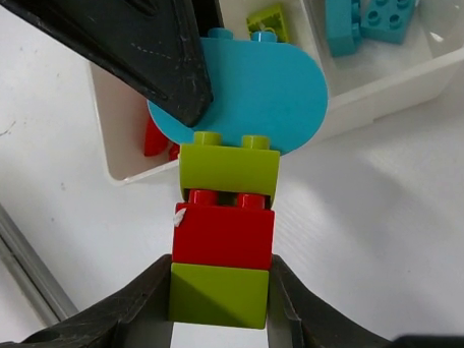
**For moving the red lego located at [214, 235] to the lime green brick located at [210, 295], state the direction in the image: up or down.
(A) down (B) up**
A

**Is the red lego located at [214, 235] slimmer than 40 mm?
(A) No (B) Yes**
B

